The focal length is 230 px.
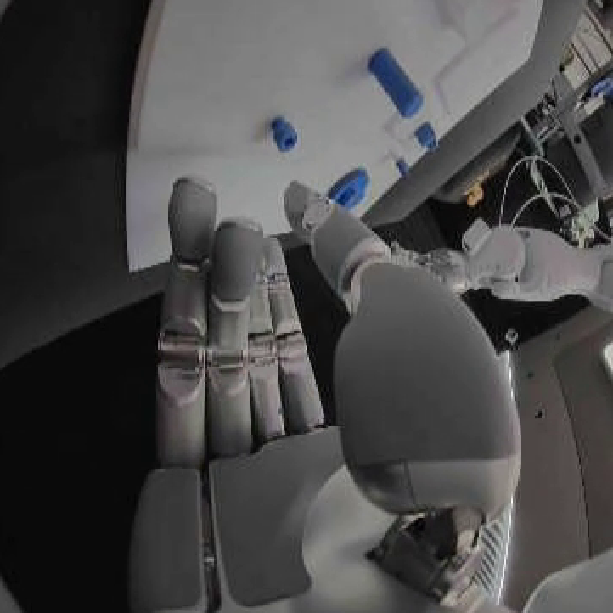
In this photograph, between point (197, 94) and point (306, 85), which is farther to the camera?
point (306, 85)

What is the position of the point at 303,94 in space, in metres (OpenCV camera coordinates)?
(-0.004, -0.104, 0.117)

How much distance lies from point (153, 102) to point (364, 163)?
23.6 cm

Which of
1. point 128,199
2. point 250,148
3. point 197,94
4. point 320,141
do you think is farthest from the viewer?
point 320,141

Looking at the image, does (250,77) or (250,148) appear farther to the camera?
(250,148)

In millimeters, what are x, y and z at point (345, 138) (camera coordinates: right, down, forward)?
(34, -125, 187)

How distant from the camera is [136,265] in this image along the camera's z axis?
0.163 metres

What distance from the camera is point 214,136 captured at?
111mm

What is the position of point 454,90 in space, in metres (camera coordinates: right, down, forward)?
(0.166, -0.200, 0.181)

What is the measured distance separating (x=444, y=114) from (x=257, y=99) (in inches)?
10.55

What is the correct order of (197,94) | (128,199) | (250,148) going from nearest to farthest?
1. (197,94)
2. (128,199)
3. (250,148)

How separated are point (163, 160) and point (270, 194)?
4.53 inches

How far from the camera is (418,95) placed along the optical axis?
0.099 metres

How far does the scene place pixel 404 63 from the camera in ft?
0.424

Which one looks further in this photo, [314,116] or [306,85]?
[314,116]

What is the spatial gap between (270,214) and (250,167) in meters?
0.087

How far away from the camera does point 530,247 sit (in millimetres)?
245

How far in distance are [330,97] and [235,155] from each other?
0.235ft

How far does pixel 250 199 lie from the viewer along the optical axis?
19.3 cm

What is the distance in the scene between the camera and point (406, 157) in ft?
0.977

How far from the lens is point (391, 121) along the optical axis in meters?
0.194

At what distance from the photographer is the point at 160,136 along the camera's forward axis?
8.8cm

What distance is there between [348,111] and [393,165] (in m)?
0.185
